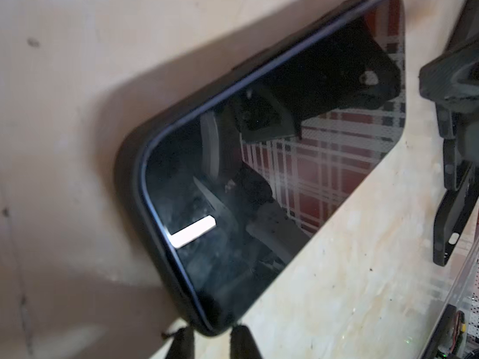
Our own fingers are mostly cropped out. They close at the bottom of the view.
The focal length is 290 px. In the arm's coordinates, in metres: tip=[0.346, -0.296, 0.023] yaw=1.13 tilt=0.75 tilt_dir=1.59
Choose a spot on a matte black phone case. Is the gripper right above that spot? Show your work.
Matte black phone case: at (131, 171)
Where the gripper would land: (209, 344)
Offset right in the image ≈ -0.023 m
Offset up in the image ≈ 0.054 m
Image right, in the arm's axes = (cos(yaw), sin(yaw)) = (cos(1.13), sin(1.13)) = (0.427, 0.904)
Image up, in the arm's axes = (-sin(yaw), cos(yaw)) = (-0.904, 0.427)
Move = offset right × image right + offset up × image up = -0.023 × (0.427, 0.904) + 0.054 × (-0.904, 0.427) = (-0.059, 0.002) m
New position = tip + move = (0.346, -0.296) + (-0.059, 0.002) = (0.287, -0.294) m
Distance to move = √((-0.059)² + 0.002²) = 0.059 m
Lined up (within 0.02 m)? 0.059 ≥ 0.02, so no
